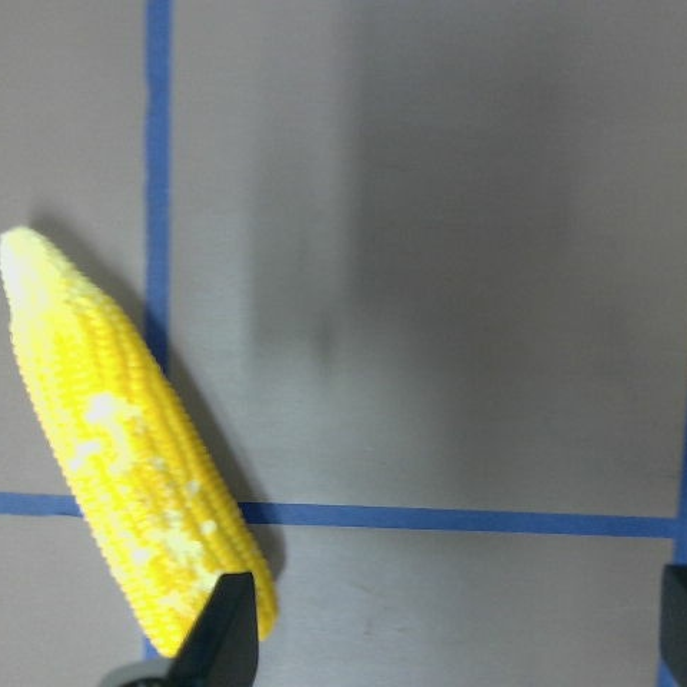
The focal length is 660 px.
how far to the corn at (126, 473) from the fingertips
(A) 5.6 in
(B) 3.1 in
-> (A)
